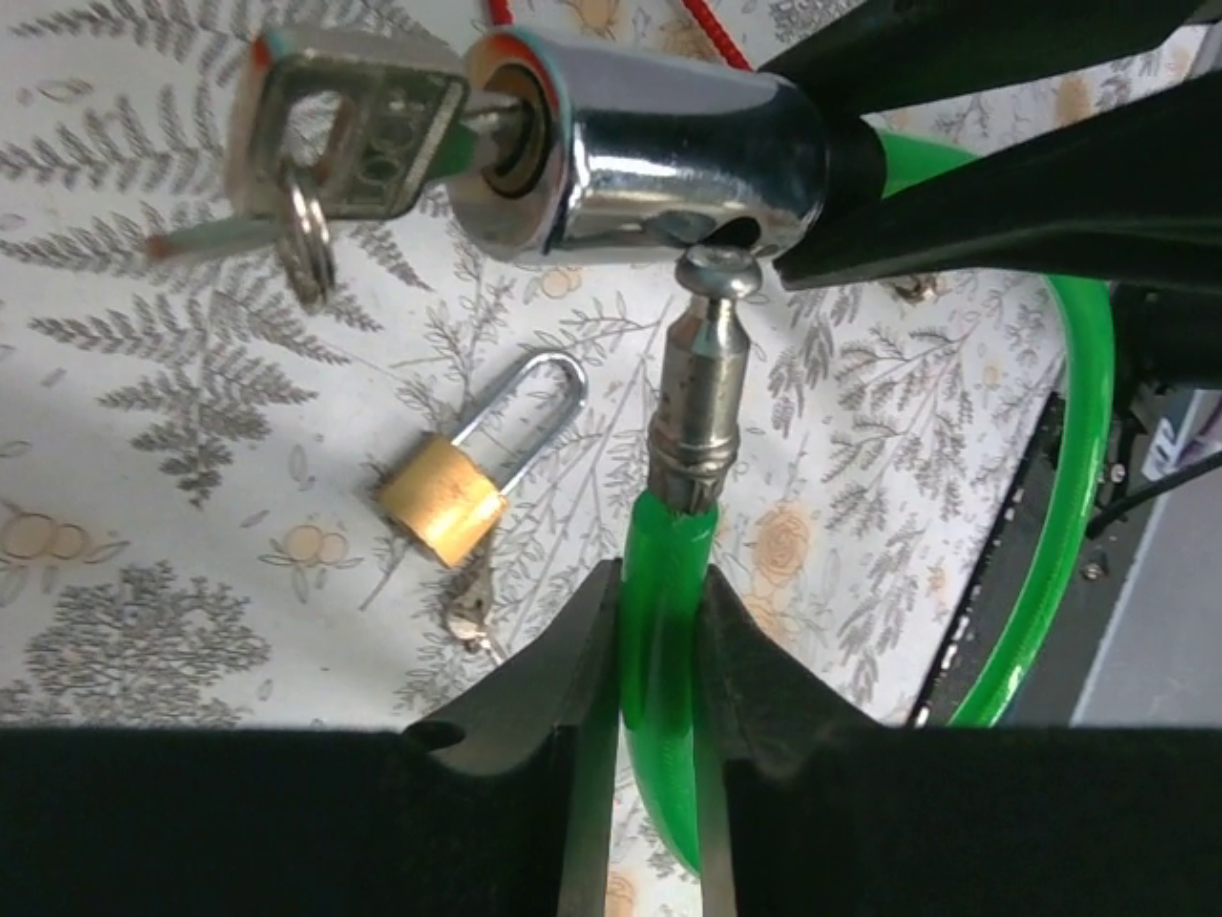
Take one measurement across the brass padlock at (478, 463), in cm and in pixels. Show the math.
Actual size ~ 7.3 cm
Opposite edges: (414, 533), (575, 360)
Size in pixels = sqrt((575 - 414)**2 + (533 - 360)**2) = 236 px
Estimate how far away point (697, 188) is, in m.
0.08
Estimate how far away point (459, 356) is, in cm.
23.9
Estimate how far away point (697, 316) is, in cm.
8.9
